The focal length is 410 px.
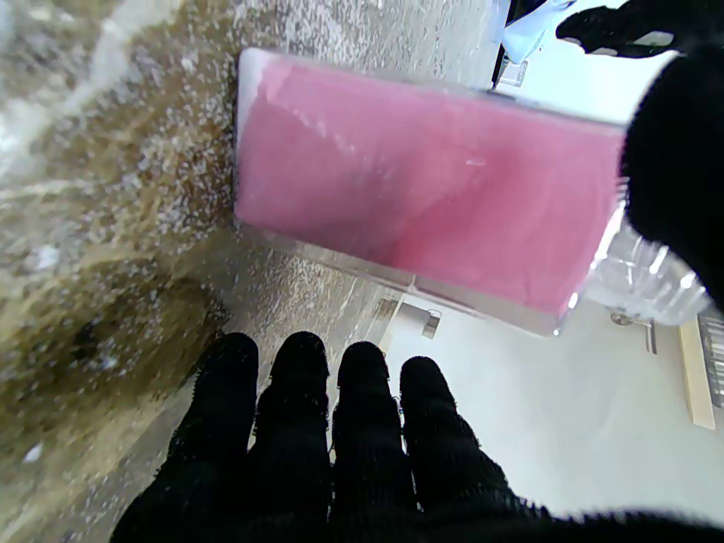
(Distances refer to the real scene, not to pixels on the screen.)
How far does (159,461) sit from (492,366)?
55.9cm

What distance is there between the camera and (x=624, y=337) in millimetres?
662

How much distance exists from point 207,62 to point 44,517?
0.124 meters

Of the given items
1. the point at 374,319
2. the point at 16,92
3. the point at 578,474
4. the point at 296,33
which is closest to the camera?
the point at 16,92

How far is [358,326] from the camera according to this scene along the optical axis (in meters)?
0.366

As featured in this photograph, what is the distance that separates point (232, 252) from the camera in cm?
14.9

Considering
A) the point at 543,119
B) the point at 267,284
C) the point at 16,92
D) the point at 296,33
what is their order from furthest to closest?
the point at 267,284, the point at 296,33, the point at 543,119, the point at 16,92

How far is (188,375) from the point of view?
0.483ft

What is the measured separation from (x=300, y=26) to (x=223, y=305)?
10.2cm

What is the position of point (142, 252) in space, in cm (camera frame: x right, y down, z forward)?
(-5.7, -0.5, 11.0)

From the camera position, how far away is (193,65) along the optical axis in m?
0.105

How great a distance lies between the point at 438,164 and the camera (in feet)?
0.348

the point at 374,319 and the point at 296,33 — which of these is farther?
the point at 374,319

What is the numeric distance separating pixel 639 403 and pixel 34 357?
0.695 meters

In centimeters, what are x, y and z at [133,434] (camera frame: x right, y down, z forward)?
(-7.0, 5.0, 12.9)

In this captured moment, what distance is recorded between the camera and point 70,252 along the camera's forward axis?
3.58 inches

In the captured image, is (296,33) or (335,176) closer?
(335,176)

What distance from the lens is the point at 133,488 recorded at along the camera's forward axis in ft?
0.451

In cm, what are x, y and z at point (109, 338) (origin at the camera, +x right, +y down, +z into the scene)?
(-6.5, 1.7, 10.8)

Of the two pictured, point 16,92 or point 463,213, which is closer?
point 16,92

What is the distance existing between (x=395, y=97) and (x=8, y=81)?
78 mm

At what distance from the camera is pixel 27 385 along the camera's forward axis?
0.299ft

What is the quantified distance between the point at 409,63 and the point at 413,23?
0.023m
